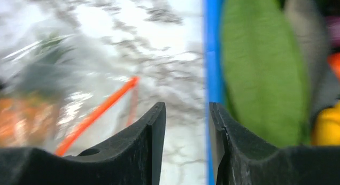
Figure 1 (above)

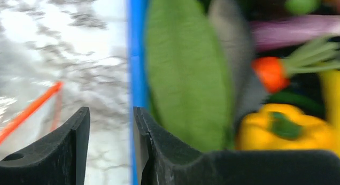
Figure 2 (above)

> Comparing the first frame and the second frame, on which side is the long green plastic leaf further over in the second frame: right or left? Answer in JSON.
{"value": "left"}
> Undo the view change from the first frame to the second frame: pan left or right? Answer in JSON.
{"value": "left"}
